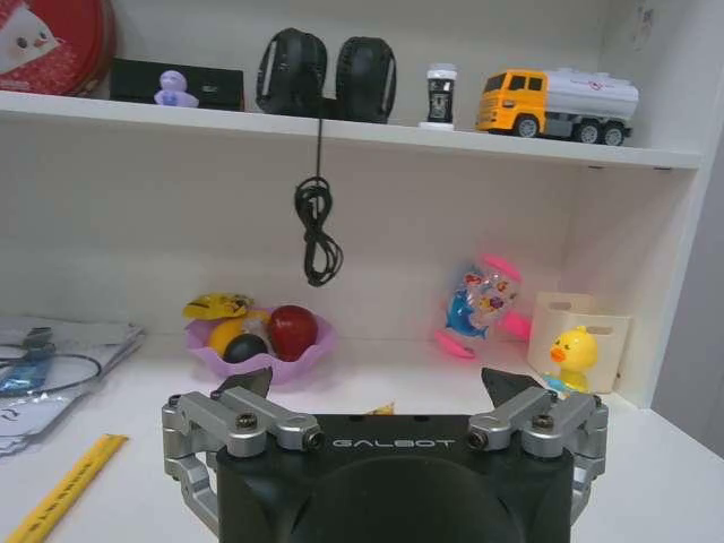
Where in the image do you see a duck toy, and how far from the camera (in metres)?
(576, 358), 0.538 metres

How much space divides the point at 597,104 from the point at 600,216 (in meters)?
0.204

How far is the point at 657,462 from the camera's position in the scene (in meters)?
0.490

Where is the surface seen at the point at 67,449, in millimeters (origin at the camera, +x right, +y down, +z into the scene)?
(-292, 178, 443)

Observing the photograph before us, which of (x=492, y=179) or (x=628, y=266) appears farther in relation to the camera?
(x=492, y=179)

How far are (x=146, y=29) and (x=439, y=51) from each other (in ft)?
1.426

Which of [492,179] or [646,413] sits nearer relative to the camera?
[646,413]

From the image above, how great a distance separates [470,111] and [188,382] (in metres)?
0.593

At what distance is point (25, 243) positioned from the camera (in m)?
0.683

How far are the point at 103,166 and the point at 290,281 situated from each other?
334 mm

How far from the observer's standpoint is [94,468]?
0.408 meters

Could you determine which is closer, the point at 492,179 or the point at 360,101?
the point at 360,101

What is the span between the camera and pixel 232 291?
740 millimetres

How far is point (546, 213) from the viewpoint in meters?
0.772

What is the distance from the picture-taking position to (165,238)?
0.706 metres

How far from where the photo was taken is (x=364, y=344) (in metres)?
0.764

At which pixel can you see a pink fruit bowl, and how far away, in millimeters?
(261,335), 651 millimeters

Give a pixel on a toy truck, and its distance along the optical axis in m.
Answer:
(557, 104), 0.562 m

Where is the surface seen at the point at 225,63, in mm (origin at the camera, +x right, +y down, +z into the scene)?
(-194, -313, 654)

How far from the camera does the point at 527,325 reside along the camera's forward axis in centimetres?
77.2

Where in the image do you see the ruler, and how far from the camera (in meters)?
(67, 490), 0.380 meters
